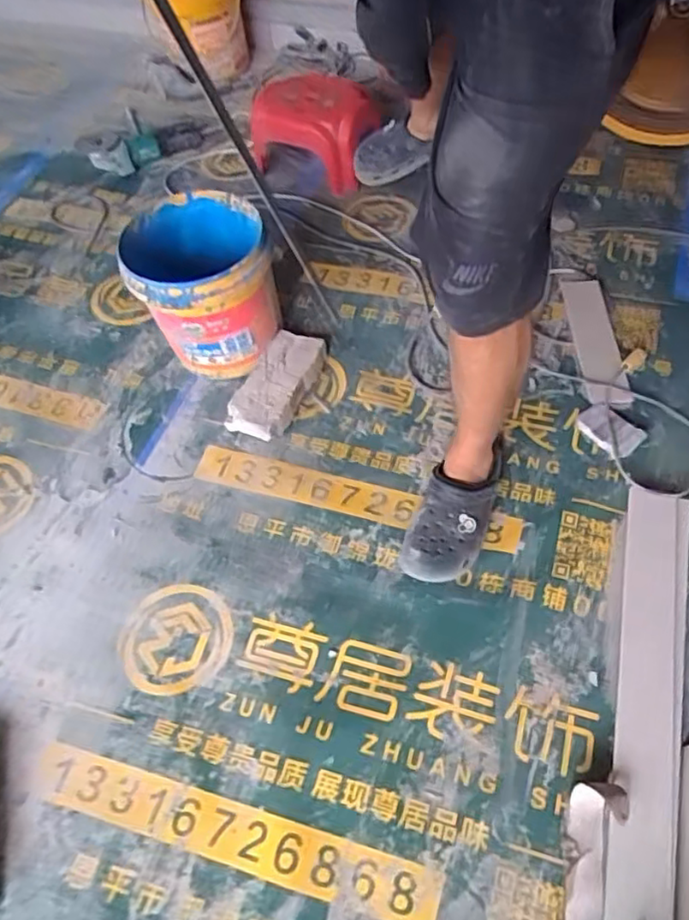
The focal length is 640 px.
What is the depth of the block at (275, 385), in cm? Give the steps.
Edge pixels: (307, 336), (245, 434)
True size ≈ 20.9 cm
Size in the image = √((307 − 245)² + (434 − 336)²) = 116 px
Distance = focal length × true size ÷ size in the image = 640 × 20.9 ÷ 116 = 115.3 cm
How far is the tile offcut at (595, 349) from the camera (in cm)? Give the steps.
Edge pixels: (577, 279), (611, 405)
True size ≈ 24.3 cm
Size in the image = √((611 − 577)² + (405 − 279)²) = 131 px
Distance = focal length × true size ÷ size in the image = 640 × 24.3 ÷ 131 = 118.7 cm
